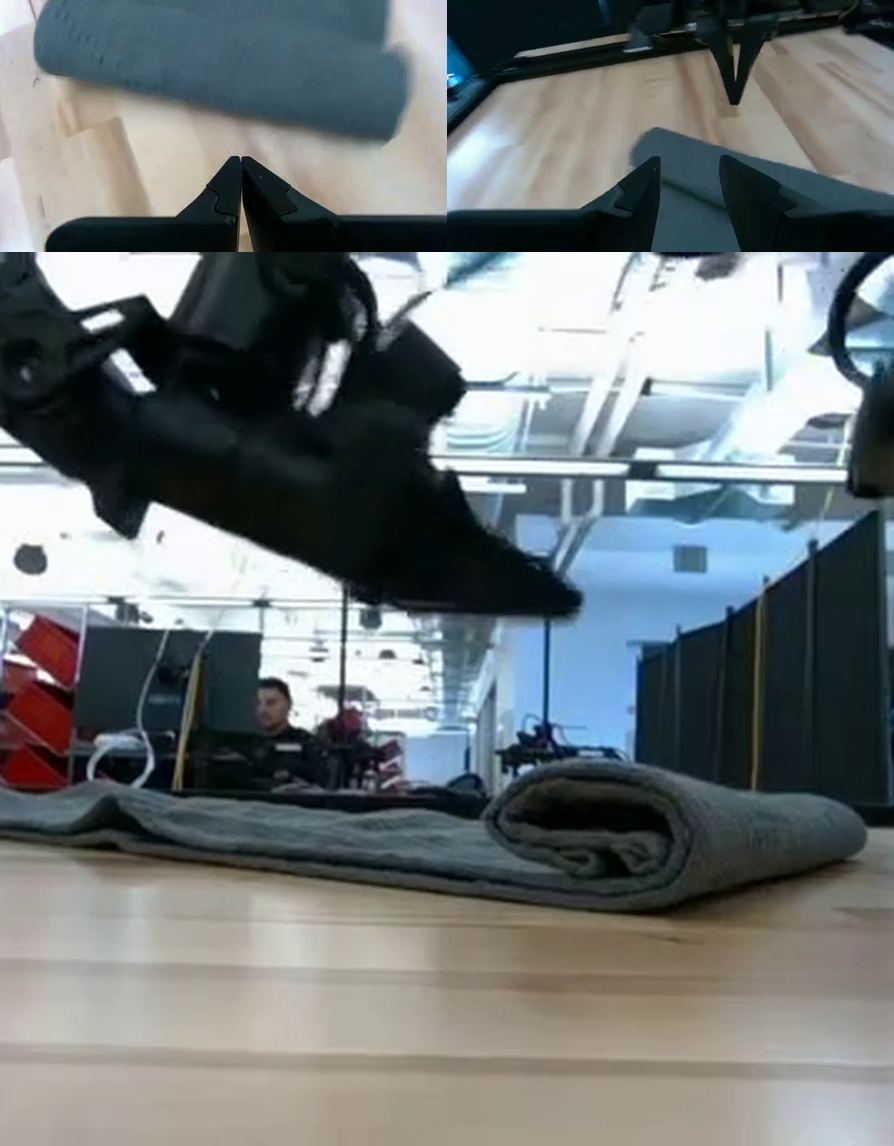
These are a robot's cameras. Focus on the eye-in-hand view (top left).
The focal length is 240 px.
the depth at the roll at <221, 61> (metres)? 0.16 m
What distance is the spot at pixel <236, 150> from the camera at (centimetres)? 16 cm
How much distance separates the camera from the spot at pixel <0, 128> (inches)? 7 in
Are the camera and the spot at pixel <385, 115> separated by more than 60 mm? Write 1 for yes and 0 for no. 1
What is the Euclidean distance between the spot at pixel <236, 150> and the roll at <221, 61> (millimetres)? 62 mm
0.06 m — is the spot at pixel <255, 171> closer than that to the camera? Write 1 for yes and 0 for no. 0
